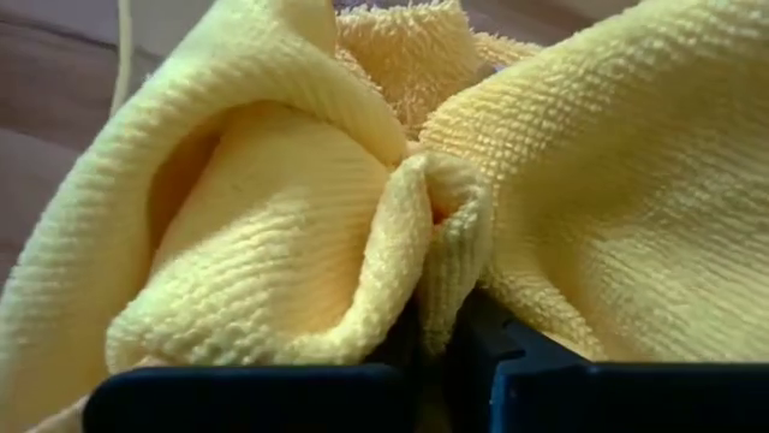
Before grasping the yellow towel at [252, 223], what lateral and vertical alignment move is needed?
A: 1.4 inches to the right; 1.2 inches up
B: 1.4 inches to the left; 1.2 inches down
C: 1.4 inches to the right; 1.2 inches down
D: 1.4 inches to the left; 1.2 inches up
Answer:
D
